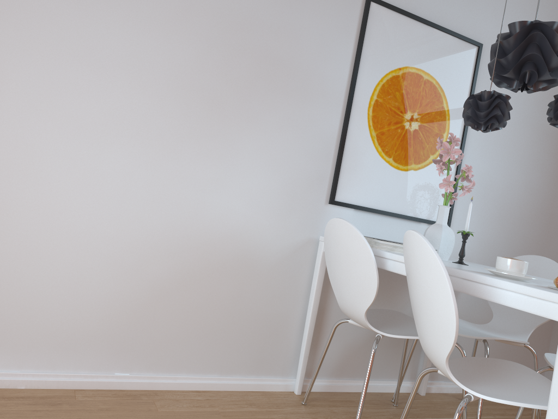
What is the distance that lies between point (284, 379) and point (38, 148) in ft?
4.98

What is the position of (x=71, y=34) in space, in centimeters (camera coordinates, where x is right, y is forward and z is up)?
(-75, 187, 66)

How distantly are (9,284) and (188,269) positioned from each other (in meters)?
0.70

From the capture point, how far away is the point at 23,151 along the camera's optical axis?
183cm

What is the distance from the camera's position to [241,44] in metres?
2.15

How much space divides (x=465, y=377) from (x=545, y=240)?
6.35 ft

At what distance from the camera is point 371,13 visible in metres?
2.41

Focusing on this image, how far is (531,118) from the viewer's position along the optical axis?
2.94 meters

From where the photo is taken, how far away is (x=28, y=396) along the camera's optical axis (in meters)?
1.81

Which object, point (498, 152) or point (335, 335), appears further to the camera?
point (498, 152)

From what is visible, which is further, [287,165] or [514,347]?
[514,347]

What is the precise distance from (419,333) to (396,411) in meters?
0.96

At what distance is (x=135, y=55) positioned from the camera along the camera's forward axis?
197cm

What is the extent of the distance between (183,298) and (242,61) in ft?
3.55

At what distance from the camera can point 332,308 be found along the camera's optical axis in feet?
8.02

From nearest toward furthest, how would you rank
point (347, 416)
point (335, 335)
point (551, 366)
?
point (551, 366) < point (347, 416) < point (335, 335)

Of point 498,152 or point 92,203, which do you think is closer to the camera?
point 92,203

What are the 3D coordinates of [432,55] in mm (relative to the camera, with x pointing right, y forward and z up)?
(902, 2587, 793)

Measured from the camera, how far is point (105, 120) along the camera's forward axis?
1942mm

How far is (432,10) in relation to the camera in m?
2.58

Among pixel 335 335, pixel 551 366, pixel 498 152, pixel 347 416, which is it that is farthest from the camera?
pixel 498 152

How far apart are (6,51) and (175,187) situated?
0.81 m

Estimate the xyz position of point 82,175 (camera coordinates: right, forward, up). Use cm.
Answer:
(-72, 192, 11)
